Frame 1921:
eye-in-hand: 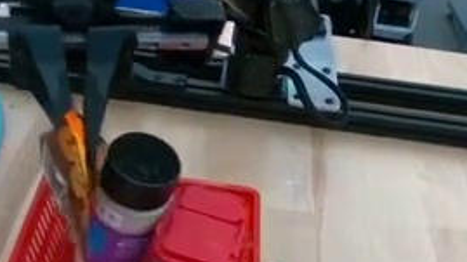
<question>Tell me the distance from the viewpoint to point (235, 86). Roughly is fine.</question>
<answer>approx. 55cm</answer>
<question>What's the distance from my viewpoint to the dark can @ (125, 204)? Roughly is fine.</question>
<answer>approx. 31cm</answer>
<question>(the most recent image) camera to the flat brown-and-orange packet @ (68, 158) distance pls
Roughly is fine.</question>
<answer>approx. 29cm</answer>
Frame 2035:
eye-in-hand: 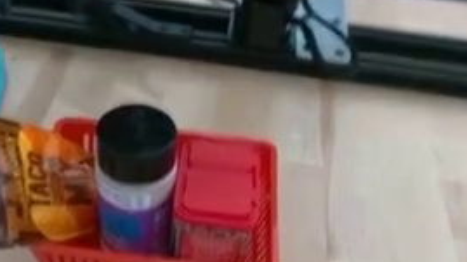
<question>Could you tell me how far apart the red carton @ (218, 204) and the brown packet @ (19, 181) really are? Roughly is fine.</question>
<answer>approx. 11cm</answer>
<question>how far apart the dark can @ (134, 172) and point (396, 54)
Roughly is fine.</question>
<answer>approx. 36cm</answer>
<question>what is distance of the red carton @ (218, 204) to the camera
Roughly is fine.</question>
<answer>approx. 31cm</answer>
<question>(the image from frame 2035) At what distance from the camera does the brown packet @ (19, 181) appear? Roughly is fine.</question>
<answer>approx. 30cm</answer>
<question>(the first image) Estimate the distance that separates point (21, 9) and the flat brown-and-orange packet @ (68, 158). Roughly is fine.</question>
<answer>approx. 9cm</answer>
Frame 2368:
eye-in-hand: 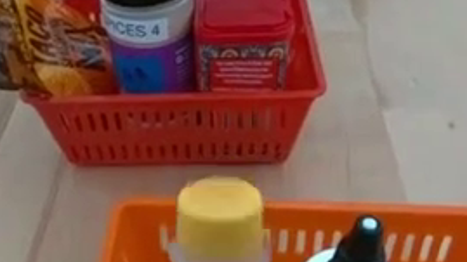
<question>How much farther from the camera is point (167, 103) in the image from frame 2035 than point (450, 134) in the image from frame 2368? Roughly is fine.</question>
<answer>15cm</answer>
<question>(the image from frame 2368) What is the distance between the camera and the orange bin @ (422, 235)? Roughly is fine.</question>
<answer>approx. 22cm</answer>
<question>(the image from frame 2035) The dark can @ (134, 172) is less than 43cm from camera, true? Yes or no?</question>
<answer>yes</answer>
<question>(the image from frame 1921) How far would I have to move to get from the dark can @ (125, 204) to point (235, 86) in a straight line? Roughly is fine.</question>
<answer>approx. 26cm</answer>
